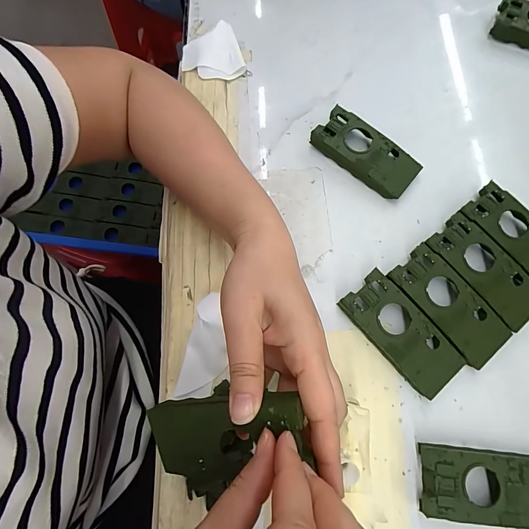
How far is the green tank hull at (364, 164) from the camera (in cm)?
31.9
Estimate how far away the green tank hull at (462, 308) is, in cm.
27.6
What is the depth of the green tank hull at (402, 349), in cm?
27.0
